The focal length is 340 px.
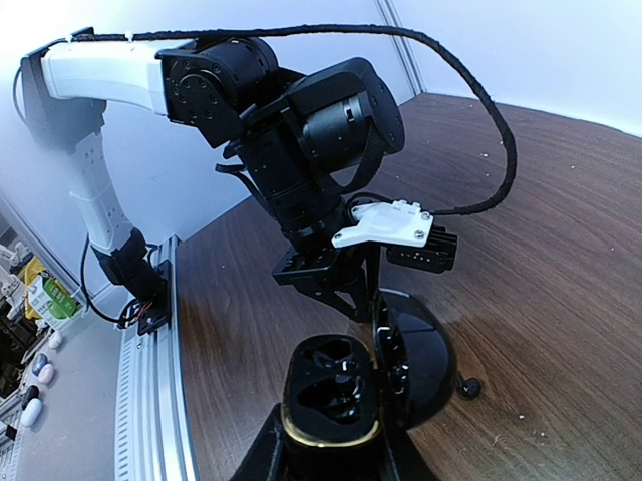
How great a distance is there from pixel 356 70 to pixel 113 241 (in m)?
0.447

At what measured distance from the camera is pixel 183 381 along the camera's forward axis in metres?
0.375

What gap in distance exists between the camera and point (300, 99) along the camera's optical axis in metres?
0.211

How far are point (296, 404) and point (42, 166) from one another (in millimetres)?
805

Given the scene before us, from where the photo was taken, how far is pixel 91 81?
237 mm

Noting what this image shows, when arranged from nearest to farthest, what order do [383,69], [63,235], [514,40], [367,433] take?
1. [367,433]
2. [514,40]
3. [63,235]
4. [383,69]

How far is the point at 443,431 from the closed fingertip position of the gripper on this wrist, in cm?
17.8

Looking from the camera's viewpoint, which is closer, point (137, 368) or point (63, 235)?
point (137, 368)

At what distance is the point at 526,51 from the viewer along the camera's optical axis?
46.1cm

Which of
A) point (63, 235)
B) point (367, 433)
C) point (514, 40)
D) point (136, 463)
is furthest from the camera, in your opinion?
point (63, 235)

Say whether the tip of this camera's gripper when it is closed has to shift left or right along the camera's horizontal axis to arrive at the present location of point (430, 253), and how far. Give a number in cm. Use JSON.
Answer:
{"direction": "right", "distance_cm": 7.6}

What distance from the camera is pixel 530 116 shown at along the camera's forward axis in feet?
1.612

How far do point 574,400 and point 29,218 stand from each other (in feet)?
3.168

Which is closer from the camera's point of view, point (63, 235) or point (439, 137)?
point (439, 137)

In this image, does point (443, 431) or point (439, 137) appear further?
point (439, 137)

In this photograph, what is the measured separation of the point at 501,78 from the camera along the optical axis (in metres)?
0.556

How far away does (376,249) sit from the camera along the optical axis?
12.31 inches

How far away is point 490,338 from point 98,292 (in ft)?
2.730

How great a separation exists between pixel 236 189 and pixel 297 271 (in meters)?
0.548

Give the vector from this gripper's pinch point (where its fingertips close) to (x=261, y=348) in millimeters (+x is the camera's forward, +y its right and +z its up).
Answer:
(276, -75, -70)

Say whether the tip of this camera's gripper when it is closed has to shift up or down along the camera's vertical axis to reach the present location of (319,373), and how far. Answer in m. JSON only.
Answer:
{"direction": "up", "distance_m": 0.021}

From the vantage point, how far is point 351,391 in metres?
0.076

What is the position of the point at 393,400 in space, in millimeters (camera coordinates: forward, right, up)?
(73, 16, -38)

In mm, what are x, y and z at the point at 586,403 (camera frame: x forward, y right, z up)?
(176, 190, -120)

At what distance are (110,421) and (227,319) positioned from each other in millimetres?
236

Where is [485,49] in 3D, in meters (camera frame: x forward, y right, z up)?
(0.543, 0.311, 0.369)

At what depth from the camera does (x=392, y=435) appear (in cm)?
6.5
